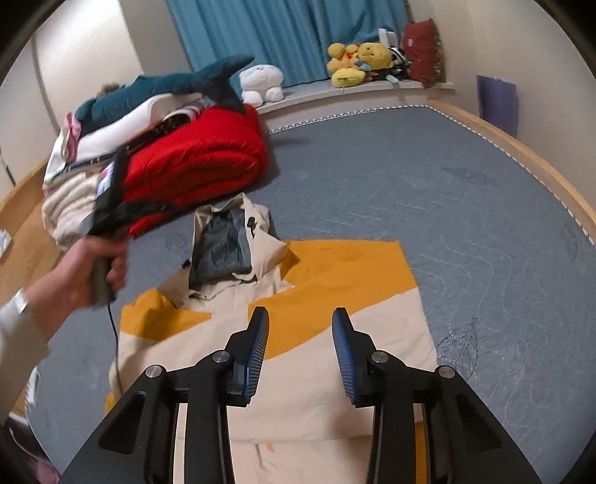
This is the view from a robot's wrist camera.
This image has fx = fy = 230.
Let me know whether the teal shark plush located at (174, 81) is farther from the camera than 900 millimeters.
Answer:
no
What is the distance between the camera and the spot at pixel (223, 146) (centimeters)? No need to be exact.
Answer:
The depth is 53 centimeters.
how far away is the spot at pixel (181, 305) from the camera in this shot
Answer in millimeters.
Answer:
Somewhere near 360 millimeters.
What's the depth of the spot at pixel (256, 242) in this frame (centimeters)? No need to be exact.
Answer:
Maybe 36 centimeters.
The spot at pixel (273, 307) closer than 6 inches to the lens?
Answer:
no
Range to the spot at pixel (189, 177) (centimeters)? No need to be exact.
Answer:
57 centimeters, roughly.
